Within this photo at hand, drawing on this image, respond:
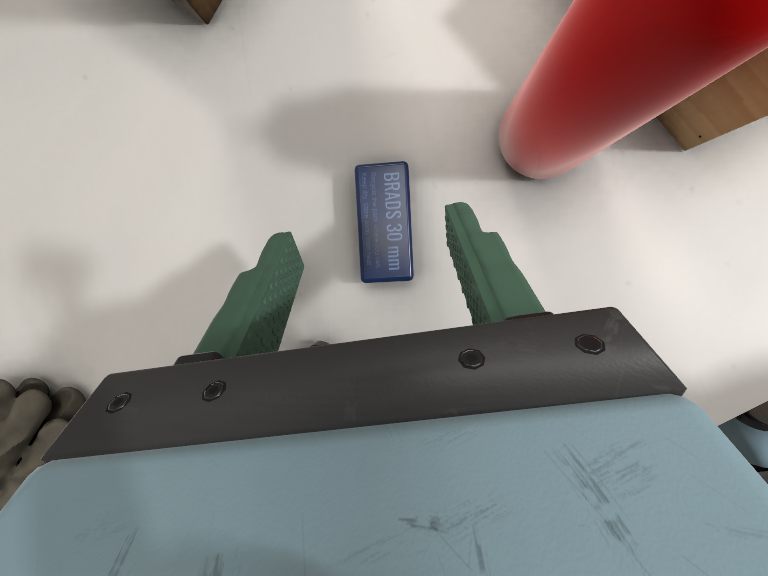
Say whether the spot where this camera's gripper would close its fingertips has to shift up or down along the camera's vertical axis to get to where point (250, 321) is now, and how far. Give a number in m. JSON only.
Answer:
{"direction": "down", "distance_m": 0.034}

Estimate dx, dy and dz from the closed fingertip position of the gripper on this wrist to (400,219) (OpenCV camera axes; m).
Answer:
(0.016, -0.016, 0.039)

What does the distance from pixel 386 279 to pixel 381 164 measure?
2.62 inches

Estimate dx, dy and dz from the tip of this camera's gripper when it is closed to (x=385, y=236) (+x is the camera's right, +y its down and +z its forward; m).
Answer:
(0.007, -0.007, 0.040)

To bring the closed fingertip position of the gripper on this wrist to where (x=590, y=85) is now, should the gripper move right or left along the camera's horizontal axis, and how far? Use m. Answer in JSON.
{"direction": "right", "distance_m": 0.076}

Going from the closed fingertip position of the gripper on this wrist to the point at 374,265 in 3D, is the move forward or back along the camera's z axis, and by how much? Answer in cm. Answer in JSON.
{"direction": "forward", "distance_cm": 4.1}

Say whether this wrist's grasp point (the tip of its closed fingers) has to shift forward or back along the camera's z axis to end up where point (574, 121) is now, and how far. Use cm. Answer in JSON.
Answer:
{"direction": "back", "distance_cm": 2.1}

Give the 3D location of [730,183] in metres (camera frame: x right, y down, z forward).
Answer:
(0.205, -0.062, 0.193)

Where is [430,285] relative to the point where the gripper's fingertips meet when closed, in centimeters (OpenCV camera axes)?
(3.6, 2.2, 5.9)

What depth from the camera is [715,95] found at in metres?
0.160

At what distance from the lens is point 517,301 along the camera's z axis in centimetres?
8.7

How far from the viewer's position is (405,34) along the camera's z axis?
0.202 metres

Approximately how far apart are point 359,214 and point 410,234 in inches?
1.27

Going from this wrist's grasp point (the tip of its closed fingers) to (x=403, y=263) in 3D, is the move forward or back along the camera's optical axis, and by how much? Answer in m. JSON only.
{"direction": "forward", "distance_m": 0.040}

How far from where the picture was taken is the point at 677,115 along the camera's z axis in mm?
182

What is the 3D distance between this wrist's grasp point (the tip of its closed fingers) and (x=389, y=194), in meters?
0.050

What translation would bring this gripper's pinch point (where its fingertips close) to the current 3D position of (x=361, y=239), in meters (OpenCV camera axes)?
(-0.007, -0.005, 0.041)

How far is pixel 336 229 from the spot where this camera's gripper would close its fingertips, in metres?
0.068

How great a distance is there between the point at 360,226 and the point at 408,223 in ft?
0.092

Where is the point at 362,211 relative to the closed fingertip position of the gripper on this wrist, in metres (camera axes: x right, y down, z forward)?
(-0.006, -0.021, 0.040)
